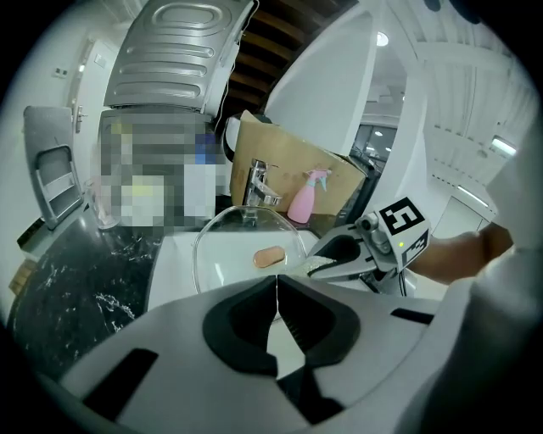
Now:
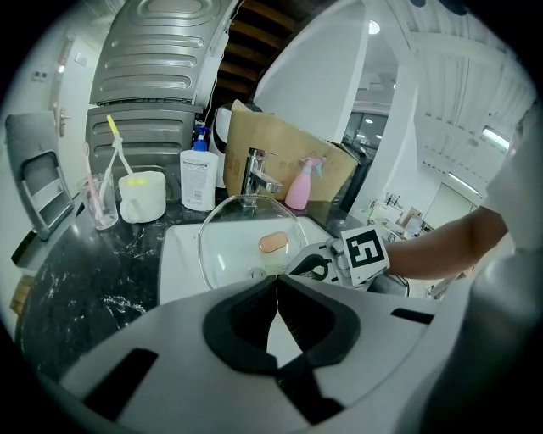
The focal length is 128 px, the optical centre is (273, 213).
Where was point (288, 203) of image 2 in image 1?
[290, 216]
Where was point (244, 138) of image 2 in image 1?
[250, 149]
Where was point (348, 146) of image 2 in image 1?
[356, 158]
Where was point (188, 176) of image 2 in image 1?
[190, 184]
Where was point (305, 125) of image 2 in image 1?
[313, 137]
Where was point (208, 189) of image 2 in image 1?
[208, 198]
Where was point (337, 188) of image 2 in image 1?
[343, 201]
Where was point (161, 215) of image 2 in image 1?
[160, 221]
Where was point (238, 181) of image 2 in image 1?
[241, 191]
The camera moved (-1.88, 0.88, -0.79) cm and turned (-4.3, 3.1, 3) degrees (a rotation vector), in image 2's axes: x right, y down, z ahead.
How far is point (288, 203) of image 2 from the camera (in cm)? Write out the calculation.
Match in image 1: (290, 216)
Lens distortion: small
Corrected for the turn = (290, 216) rotated by (4.3, -3.1, -3) degrees = (283, 206)
Disparity in x = 283 − 288 = -5 px, too small to triangulate
Depth by eye ≈ 48.4 cm
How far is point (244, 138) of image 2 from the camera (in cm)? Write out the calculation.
Match in image 1: (250, 149)
Lens distortion: too large to triangulate
Depth by eye ≈ 45.1 cm
